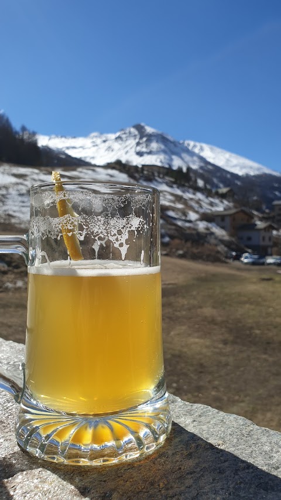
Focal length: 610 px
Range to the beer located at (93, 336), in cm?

35.0 cm

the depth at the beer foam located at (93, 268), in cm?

36.3 cm

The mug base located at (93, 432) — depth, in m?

0.343 m

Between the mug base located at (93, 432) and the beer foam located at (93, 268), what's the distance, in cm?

9.4 cm

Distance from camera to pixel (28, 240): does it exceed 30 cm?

yes

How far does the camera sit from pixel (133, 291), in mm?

363 mm

